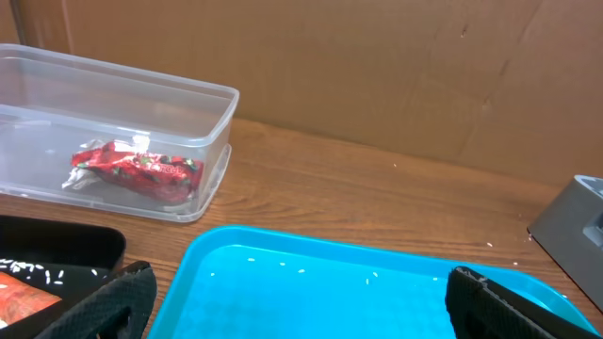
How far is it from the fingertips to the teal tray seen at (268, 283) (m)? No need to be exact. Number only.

0.21

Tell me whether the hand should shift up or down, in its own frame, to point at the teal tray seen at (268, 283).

down

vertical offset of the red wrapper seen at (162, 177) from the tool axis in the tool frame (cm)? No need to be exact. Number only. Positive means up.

-7

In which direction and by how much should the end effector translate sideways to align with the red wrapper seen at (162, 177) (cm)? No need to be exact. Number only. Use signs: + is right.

-14

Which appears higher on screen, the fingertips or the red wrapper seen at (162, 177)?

the red wrapper seen at (162, 177)

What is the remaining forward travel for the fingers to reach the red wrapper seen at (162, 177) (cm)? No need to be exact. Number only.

20

